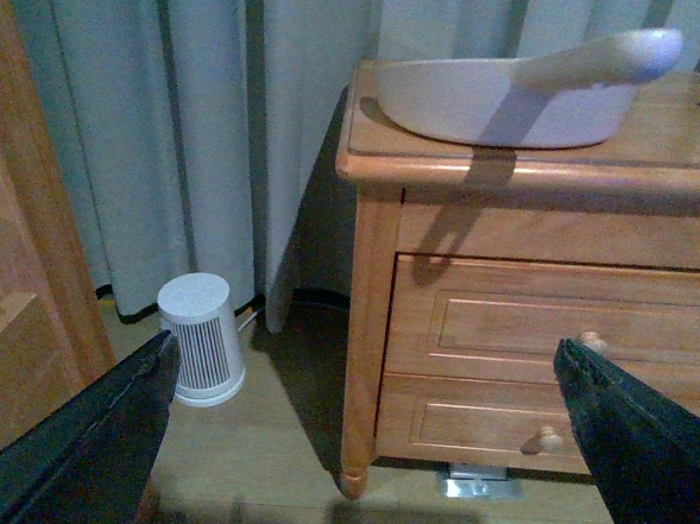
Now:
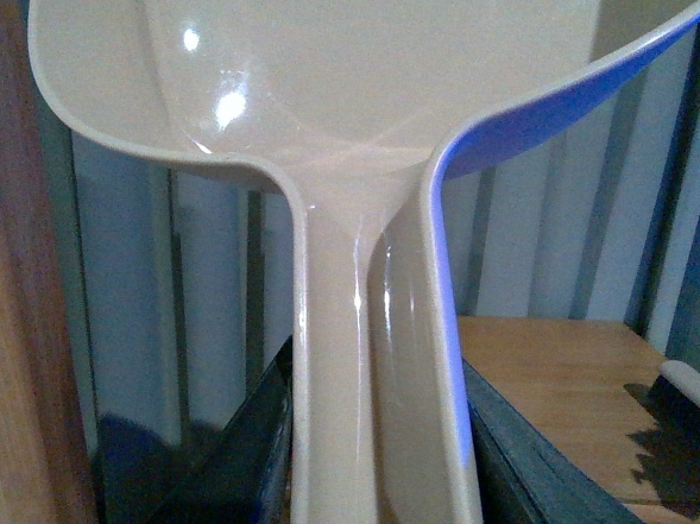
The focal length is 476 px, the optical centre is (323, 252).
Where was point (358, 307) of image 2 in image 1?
moved
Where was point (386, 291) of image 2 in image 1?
moved
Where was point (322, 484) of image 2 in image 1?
moved
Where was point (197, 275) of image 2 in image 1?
[192, 69]
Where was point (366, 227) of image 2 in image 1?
moved
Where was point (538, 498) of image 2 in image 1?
on the gripper
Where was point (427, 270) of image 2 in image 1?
moved
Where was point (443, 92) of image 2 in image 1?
out of view
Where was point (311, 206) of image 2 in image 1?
moved
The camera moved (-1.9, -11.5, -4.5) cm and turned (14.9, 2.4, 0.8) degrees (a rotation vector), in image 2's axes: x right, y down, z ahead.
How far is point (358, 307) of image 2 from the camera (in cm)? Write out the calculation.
Same point in image 1: it moved, so can't triangulate
Depth: about 9.3 cm
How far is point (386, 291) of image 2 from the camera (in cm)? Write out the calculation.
Same point in image 1: it moved, so can't triangulate
Depth: about 9.1 cm
